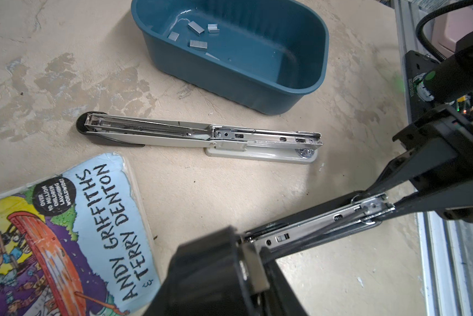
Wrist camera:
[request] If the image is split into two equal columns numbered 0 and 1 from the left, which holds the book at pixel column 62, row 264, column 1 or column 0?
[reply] column 0
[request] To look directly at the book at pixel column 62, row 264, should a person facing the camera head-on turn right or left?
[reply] right
